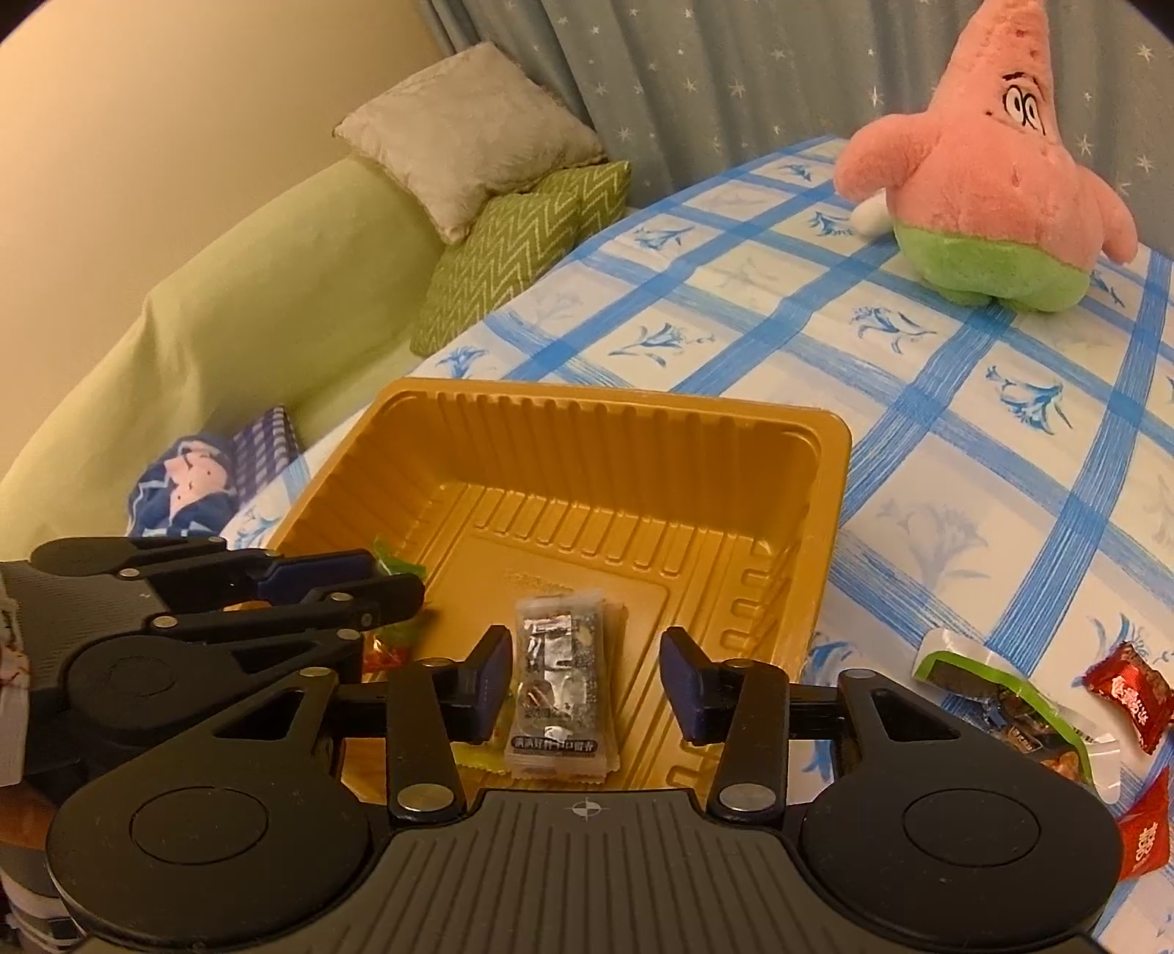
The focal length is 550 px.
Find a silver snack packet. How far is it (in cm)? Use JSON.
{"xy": [560, 686], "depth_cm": 22.2}
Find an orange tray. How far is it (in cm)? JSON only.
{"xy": [829, 470], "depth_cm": 19.4}
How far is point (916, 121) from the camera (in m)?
0.237
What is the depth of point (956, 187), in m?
0.235
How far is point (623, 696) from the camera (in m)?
0.234
